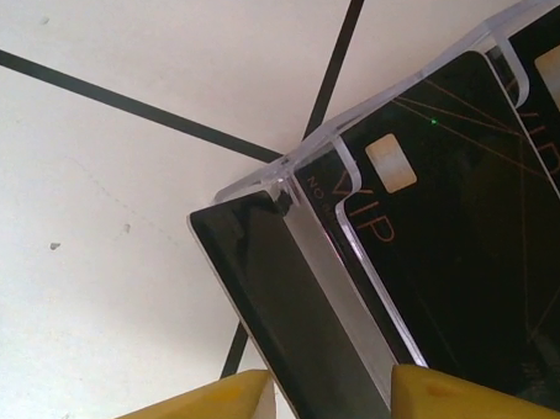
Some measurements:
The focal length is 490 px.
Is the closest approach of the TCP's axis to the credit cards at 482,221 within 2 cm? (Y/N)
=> N
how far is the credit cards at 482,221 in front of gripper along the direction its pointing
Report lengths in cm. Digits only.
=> 1.2
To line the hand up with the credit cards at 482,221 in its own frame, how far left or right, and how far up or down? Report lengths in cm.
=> right 2.8, up 3.1
